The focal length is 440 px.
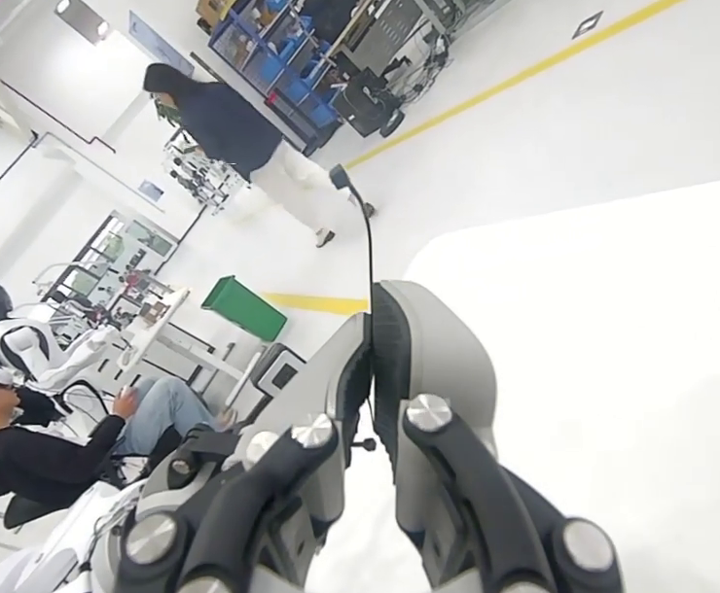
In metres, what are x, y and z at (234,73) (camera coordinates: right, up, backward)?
(-1.276, 2.281, -4.547)

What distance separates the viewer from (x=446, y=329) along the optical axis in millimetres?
103

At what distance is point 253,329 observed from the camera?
269.3cm

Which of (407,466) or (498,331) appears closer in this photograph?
(407,466)

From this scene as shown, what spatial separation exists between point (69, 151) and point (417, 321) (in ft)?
23.633

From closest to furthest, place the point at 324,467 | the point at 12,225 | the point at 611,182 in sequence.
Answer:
the point at 324,467, the point at 611,182, the point at 12,225

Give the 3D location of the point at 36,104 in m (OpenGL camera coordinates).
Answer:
(-4.136, 2.445, -5.740)

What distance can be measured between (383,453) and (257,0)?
16.357ft

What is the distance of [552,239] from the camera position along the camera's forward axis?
1.413 feet

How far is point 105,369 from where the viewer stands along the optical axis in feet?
8.997

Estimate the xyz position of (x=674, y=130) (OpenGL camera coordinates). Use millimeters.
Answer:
(986, 515, -1348)

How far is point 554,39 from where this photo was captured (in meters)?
2.339

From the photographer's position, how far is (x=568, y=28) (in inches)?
89.89

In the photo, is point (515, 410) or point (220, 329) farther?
point (220, 329)

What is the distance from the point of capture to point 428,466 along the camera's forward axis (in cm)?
8.0

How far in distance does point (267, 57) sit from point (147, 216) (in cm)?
281.1

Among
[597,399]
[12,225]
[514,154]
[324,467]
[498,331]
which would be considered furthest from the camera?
[12,225]

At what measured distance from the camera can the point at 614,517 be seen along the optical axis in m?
0.241

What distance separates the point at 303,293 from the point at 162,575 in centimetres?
287.6

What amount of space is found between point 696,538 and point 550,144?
1871 millimetres

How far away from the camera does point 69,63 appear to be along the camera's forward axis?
19.022ft

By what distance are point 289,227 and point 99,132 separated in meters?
3.753

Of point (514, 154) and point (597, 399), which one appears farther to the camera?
point (514, 154)
